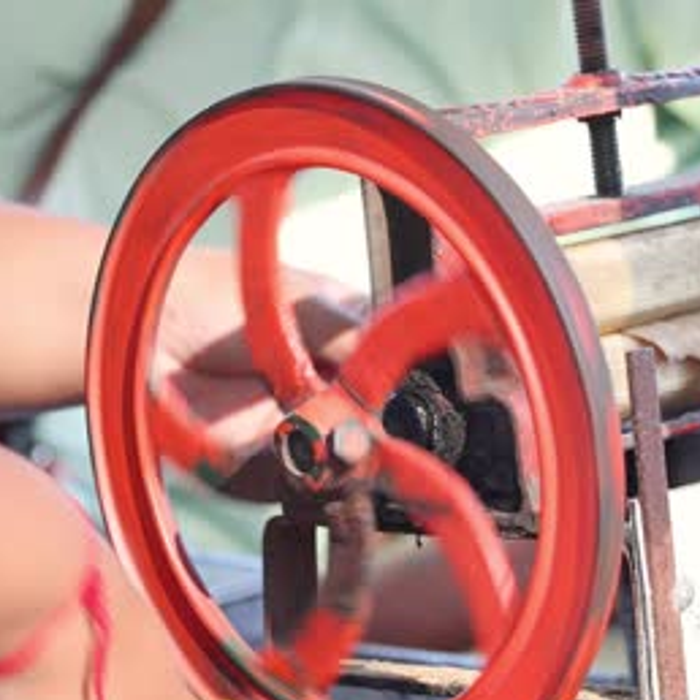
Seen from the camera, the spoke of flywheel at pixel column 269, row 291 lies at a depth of 1.62 m.
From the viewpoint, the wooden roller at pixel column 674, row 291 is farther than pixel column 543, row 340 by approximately 0.35 m.
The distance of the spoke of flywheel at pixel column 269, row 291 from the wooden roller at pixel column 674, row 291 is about 0.31 m.
